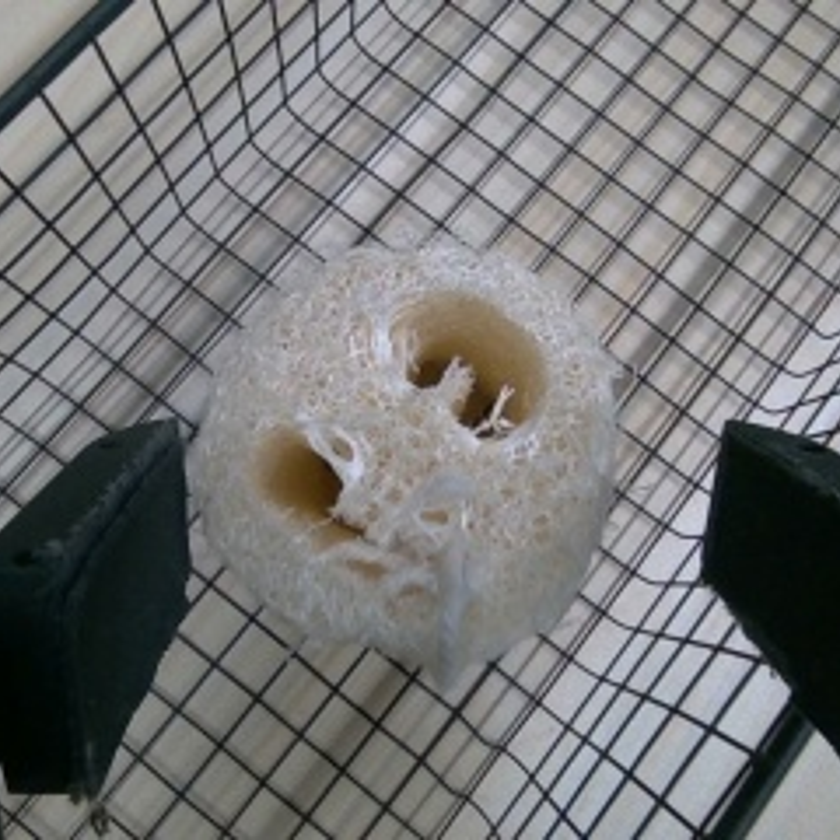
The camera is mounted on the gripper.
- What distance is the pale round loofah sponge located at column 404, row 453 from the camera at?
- 10.3 cm.
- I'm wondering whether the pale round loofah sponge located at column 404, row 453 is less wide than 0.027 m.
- No.
